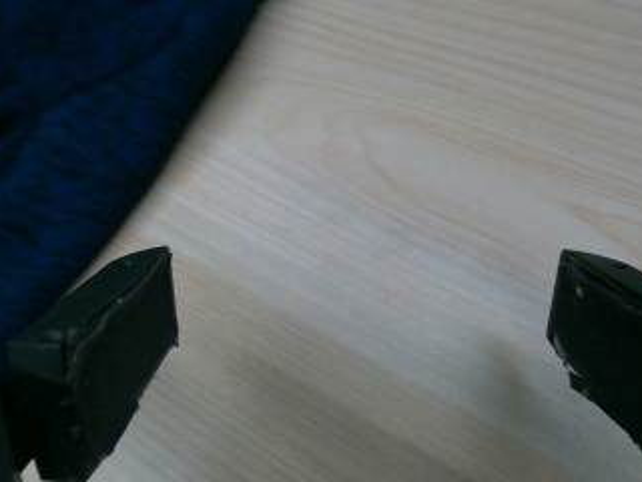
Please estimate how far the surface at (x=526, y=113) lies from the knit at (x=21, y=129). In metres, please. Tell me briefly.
Somewhere around 0.171 m.
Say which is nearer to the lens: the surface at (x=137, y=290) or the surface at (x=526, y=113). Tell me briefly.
Looks like the surface at (x=137, y=290).
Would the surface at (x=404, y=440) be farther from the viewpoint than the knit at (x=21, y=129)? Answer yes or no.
No.
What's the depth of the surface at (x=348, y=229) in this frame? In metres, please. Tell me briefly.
It's 0.134 m away.
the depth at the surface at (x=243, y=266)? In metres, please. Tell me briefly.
That's 0.132 m.
